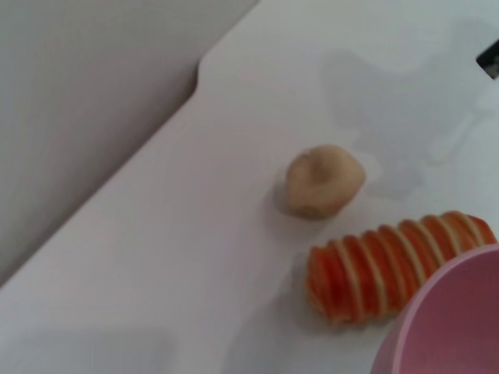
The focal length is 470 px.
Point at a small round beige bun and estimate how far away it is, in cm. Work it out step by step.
Pixel: (324, 177)
Opposite edges: (296, 158), (344, 206)
Apparent size = √((344 − 296)² + (206 − 158)²) = 68 px
Real size ≈ 5.2 cm
Distance from the camera = focal length × real size ÷ apparent size = 470 × 5.2 ÷ 68 = 35.9 cm
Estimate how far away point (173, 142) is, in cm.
42.0
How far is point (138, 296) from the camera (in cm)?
33.6
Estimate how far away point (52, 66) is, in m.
0.312
